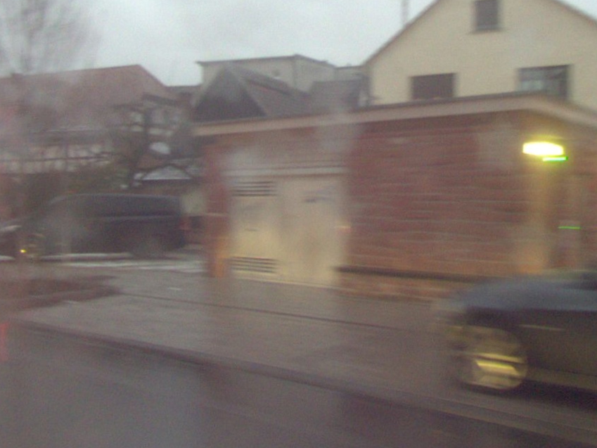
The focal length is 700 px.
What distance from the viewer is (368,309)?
1099cm

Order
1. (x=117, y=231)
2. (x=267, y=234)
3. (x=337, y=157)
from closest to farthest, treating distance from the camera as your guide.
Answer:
(x=337, y=157) < (x=267, y=234) < (x=117, y=231)

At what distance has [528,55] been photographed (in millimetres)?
23841

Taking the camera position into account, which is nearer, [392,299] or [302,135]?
[392,299]

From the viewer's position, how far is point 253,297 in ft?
36.9

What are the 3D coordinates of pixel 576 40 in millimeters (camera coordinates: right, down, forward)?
(9262, -5949, 23159)

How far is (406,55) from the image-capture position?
25784 mm

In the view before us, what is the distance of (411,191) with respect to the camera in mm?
10947

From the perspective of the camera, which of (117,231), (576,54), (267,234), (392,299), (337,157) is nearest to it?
(392,299)

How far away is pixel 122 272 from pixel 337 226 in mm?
6040

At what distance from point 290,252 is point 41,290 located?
4311mm

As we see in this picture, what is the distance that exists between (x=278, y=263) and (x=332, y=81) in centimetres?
4070

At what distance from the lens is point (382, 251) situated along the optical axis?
11.3m

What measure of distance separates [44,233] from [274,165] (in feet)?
27.8

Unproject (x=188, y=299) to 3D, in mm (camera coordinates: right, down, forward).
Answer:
(-1757, 1172, 11294)

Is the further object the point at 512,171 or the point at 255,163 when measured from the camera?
the point at 255,163

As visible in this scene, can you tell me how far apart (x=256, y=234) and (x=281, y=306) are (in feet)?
10.2

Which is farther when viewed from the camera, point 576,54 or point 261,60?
point 261,60

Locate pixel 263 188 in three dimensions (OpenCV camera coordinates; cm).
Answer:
(-66, -66, 1342)

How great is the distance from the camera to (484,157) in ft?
33.2

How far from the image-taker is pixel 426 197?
10723 millimetres

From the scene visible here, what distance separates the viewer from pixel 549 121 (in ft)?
35.6

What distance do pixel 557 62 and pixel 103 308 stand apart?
1810 centimetres
